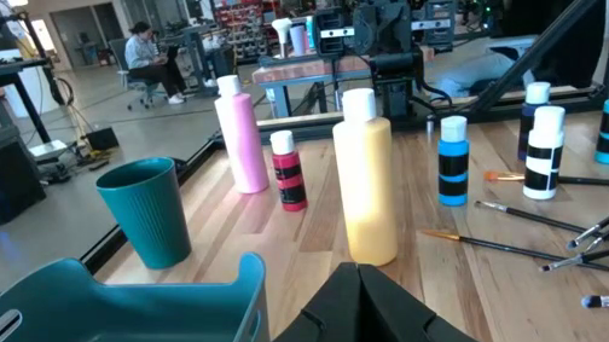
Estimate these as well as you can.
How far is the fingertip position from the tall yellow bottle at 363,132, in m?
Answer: 0.23 metres
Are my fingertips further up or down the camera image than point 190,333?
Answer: up
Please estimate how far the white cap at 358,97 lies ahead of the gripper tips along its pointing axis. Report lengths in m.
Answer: 0.24 metres
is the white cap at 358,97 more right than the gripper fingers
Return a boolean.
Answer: true
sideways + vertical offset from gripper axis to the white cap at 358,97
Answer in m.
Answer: right: 0.02 metres / up: 0.04 metres
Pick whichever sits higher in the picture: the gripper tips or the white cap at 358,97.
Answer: the white cap at 358,97
